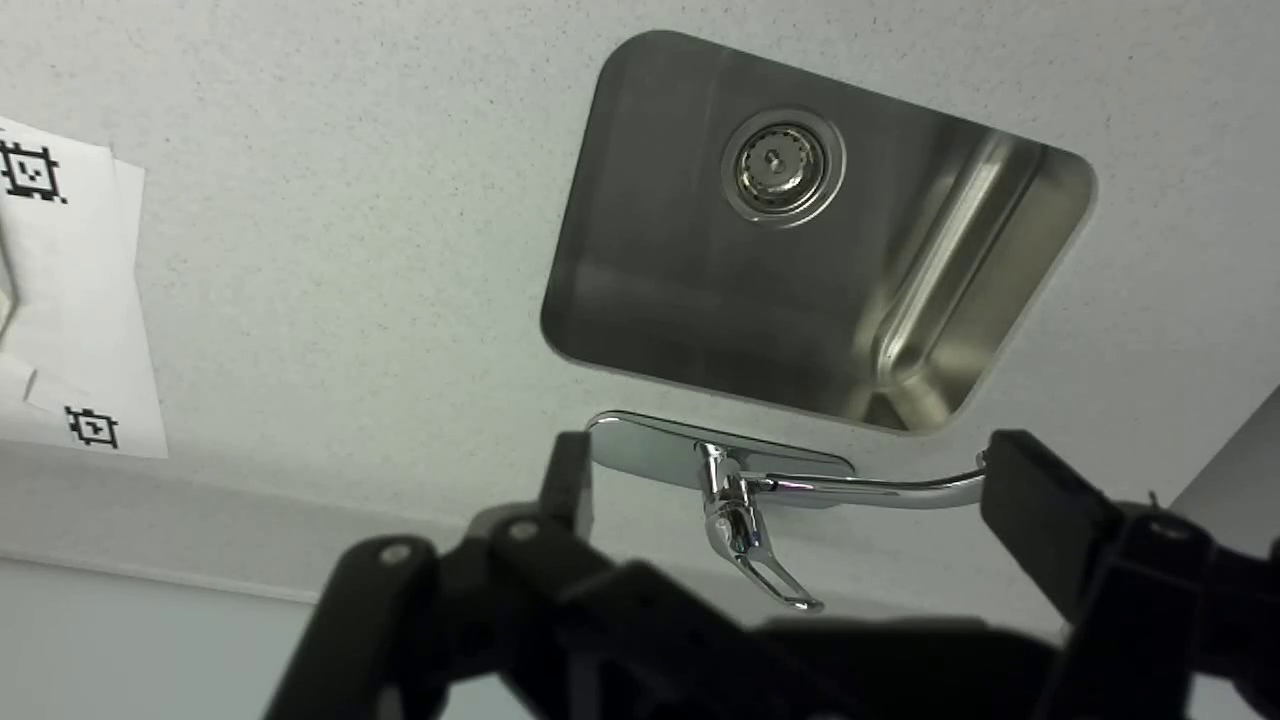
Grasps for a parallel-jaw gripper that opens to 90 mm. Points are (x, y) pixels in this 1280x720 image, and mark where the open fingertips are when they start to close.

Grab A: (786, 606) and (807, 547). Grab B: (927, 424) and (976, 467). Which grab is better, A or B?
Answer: A

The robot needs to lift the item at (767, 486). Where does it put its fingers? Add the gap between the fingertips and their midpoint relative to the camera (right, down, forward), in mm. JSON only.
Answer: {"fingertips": [[778, 608], [791, 551]], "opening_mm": 61, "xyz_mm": [104, 161, 538]}

